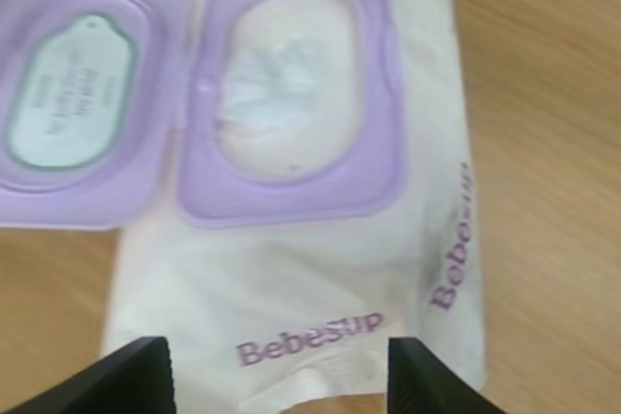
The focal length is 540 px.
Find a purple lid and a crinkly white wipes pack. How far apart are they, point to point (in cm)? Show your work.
Purple lid: at (54, 121), depth ≈ 16.7 cm
Crinkly white wipes pack: at (322, 84), depth ≈ 16.8 cm
Gap in the image plane ≈ 8.5 cm
Depth gap = 16.8 - 16.7 = 0.1 cm
Total distance = √(gap in the image plane² + depth gap²) = √(8.5² + 0.1²) = 8.5 cm
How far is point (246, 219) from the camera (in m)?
0.148
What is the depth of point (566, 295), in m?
0.233
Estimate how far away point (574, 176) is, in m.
0.258
